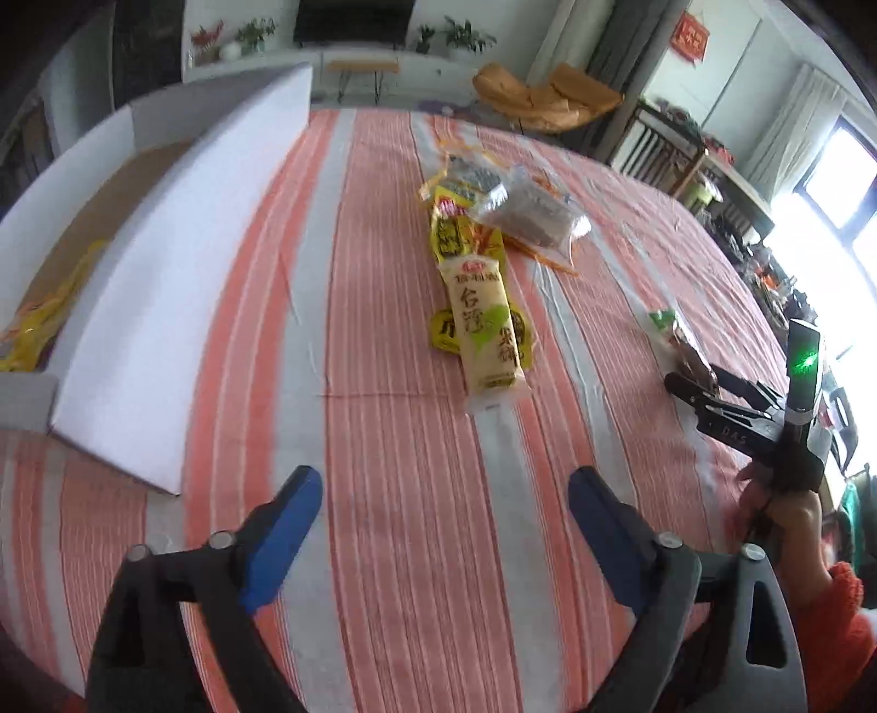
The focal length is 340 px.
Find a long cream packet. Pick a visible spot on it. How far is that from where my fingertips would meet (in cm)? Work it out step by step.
Where the fingertips would meet: at (443, 465), depth: about 13.1 cm
Long cream packet: at (485, 324), depth: about 20.4 cm
Ahead = object depth - fingertip depth = 20.4 - 13.1 = 7.3 cm
Right of the fingertips: about 2.6 cm
Down from the fingertips: about -6.7 cm
Straight-line distance = sqrt(ahead^2 + right^2 + down^2) = sqrt(7.3^2 + 2.6^2 + (-6.7)^2) = 10.2 cm
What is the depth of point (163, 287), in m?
0.117
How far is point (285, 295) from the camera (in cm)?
21.1
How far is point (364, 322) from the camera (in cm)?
21.5
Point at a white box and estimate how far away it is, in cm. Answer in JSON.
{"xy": [181, 275], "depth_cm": 13.4}
